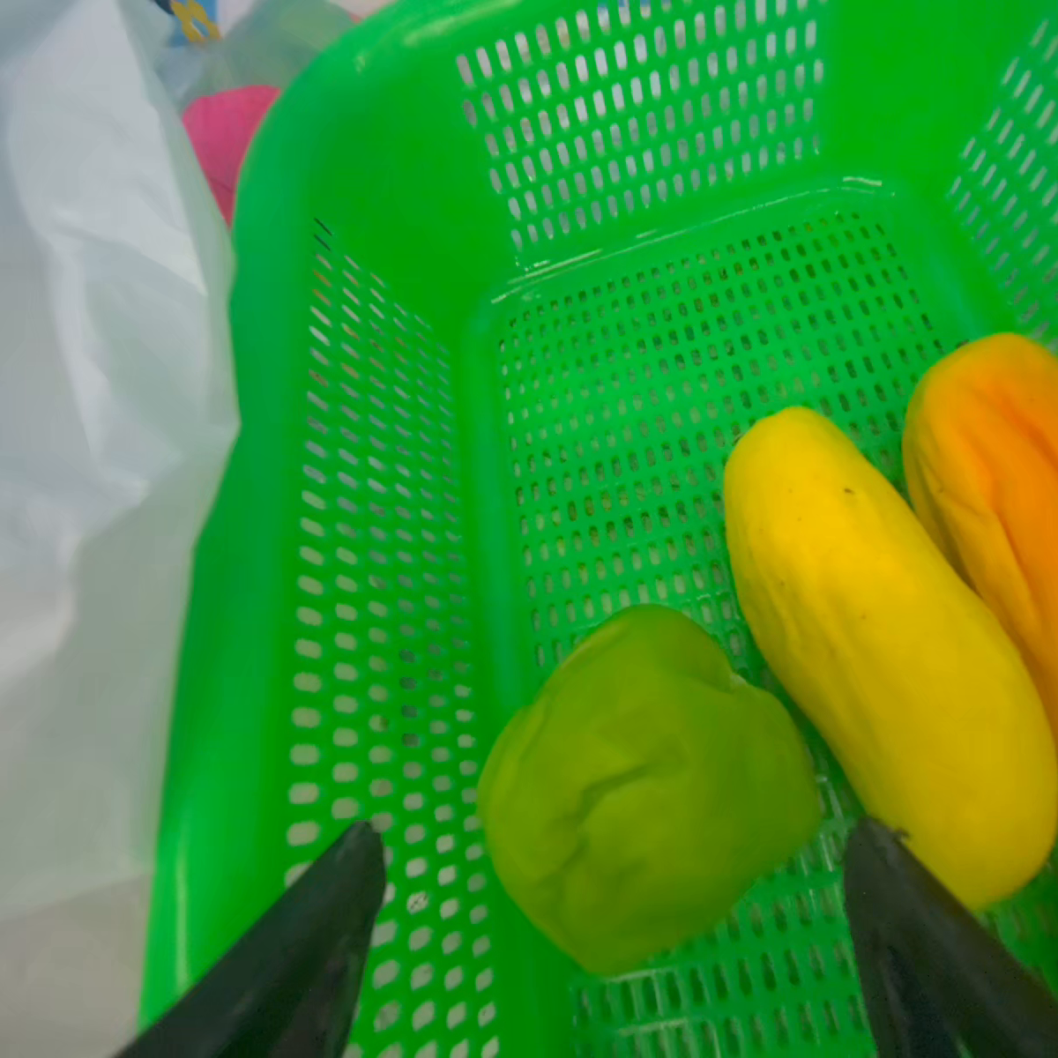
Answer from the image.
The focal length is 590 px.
[request] Going left to right through the image, is the long yellow fruit at (890, 640) the first of the long yellow fruit at (890, 640) and the green fruit at (641, 789) you would count?
[reply] no
[request] If I flick the long yellow fruit at (890, 640) sideways toward whichever left-or-right border of the image is farthest, does it go right or left?
[reply] left
